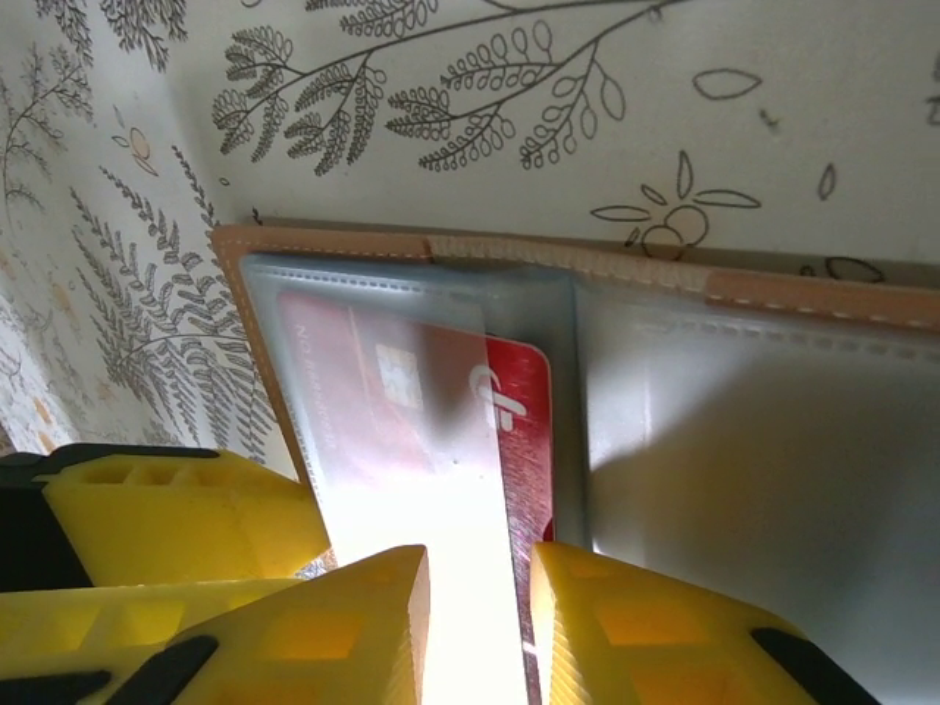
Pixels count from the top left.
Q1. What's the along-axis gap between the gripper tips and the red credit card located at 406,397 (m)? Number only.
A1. 0.012

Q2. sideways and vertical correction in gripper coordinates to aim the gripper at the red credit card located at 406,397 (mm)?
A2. left: 12 / up: 26

